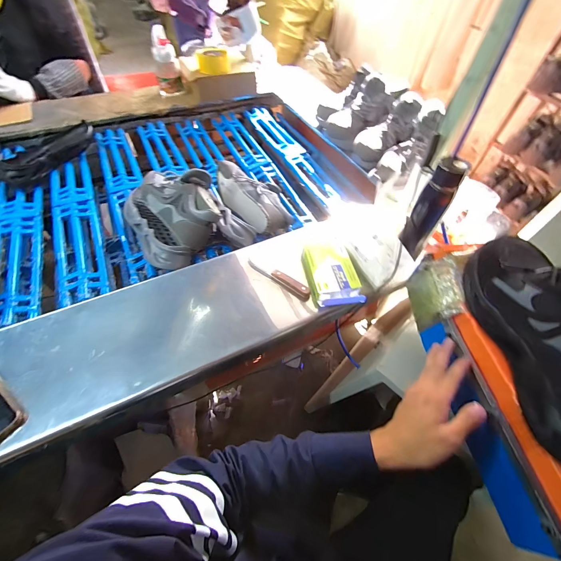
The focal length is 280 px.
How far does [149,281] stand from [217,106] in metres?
0.896

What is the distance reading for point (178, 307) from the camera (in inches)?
21.80

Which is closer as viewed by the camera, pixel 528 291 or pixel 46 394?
pixel 528 291

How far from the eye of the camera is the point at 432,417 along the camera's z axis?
33.9 cm

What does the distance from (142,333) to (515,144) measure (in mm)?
1544

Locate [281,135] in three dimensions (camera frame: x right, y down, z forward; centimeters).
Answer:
(0.4, -54.5, 104.5)

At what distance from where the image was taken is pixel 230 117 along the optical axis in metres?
1.117

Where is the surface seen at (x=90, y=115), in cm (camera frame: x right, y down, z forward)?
(-67.3, -58.7, 98.8)

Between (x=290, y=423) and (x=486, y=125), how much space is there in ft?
6.809

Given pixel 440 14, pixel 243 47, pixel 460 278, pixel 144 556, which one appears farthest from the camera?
pixel 440 14

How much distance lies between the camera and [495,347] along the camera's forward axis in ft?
1.248

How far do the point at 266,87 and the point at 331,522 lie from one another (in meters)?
1.397

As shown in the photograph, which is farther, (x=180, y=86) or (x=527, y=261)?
(x=180, y=86)

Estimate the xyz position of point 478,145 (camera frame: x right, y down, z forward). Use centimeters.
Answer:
(128.4, -87.4, 180.5)

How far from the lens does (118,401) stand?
44.8 cm

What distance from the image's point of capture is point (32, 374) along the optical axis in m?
0.457

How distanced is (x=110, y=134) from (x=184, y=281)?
2.531ft

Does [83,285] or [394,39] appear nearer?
[83,285]

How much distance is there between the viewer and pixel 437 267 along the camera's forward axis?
460 millimetres

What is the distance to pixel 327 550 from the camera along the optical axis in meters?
0.464

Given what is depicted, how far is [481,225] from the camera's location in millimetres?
663

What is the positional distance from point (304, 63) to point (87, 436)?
2.696 m

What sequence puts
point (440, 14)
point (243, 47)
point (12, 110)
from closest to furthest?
1. point (12, 110)
2. point (243, 47)
3. point (440, 14)
